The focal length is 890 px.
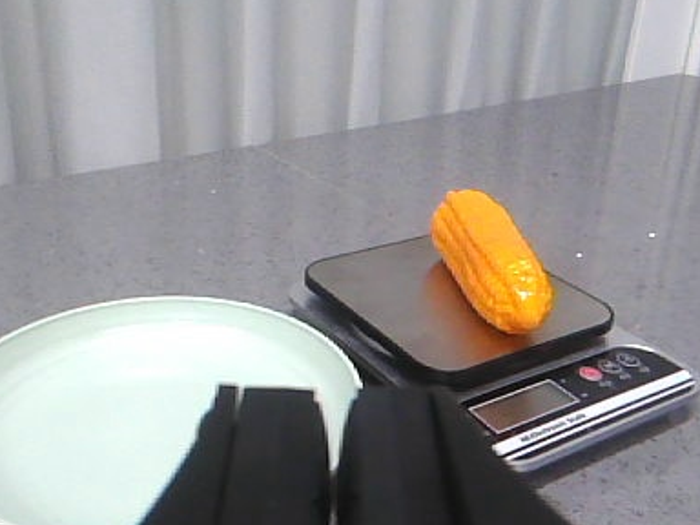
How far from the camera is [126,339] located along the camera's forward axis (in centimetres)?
49.7

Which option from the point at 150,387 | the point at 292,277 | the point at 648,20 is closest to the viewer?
the point at 150,387

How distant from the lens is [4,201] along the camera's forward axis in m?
0.719

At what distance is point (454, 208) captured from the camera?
52.7 centimetres

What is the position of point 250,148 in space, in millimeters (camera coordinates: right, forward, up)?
(-98, 872, 112)

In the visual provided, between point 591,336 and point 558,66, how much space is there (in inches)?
27.20

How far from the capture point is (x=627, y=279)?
62.7 centimetres

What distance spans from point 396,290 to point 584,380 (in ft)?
0.378

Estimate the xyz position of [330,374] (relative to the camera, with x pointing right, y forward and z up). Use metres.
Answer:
(-0.010, 0.455, -0.057)

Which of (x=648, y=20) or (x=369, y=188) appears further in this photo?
(x=648, y=20)

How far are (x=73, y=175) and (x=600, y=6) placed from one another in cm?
69.0

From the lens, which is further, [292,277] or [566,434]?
[292,277]

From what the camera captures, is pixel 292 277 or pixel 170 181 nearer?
pixel 292 277

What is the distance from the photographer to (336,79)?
926 mm

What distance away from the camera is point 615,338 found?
50.5 centimetres

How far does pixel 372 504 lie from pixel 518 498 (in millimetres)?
15

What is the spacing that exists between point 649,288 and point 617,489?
22.9cm

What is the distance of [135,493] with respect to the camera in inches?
15.66

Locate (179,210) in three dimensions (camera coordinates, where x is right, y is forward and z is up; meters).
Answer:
(-0.137, 0.717, 0.042)

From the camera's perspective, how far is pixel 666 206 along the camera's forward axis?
0.765 m

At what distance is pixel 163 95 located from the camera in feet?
2.667

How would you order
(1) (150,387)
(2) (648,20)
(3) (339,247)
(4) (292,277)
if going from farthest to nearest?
1. (2) (648,20)
2. (3) (339,247)
3. (4) (292,277)
4. (1) (150,387)

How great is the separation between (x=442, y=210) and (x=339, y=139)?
1.268ft
